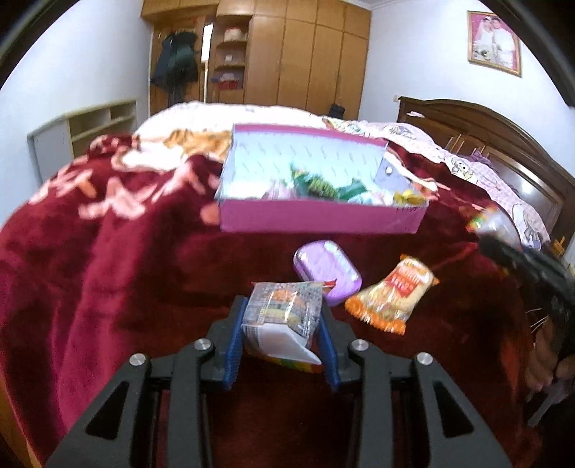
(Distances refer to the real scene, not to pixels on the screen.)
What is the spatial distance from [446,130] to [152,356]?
2.160 meters

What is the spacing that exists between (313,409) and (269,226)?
0.629ft

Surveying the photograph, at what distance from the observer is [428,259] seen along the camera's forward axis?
225 mm

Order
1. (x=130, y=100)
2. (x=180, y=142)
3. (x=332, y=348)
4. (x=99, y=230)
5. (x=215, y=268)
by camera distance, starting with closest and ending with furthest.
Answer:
(x=332, y=348), (x=215, y=268), (x=99, y=230), (x=180, y=142), (x=130, y=100)

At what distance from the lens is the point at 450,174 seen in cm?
62.7

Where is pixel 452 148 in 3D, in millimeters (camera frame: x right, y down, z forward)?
(1388, -770, 1207)

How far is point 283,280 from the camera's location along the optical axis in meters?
0.186

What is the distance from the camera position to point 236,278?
0.182m

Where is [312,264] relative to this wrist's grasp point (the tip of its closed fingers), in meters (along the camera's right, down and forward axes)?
(0.030, -0.019, 0.054)

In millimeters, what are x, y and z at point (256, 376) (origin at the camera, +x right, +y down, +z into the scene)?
(-13, 81, 120)

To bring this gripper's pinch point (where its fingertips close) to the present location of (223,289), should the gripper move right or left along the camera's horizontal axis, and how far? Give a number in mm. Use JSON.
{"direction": "left", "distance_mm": 43}

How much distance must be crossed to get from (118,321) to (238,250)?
0.417 feet

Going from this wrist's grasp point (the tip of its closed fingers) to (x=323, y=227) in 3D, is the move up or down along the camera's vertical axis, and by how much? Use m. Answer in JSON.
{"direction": "up", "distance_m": 0.057}

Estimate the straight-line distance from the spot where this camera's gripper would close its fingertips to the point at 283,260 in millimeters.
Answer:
78

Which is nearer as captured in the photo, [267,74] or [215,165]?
[215,165]

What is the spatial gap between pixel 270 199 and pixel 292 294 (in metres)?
0.139

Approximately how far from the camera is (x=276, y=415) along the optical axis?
0.100 metres

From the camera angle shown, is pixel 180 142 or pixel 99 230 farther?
pixel 180 142

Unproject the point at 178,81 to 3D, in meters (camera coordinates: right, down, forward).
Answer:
(-1.349, -2.244, 2.173)

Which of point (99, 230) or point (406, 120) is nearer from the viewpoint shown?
point (99, 230)

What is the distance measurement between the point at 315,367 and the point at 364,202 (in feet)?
0.671

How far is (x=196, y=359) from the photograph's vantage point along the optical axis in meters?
0.067

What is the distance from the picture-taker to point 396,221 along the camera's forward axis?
0.849 feet

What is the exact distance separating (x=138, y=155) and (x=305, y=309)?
51.3cm

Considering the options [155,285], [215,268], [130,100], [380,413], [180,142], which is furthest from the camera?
[130,100]

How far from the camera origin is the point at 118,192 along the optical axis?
31.0 centimetres

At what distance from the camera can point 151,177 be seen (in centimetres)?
34.8
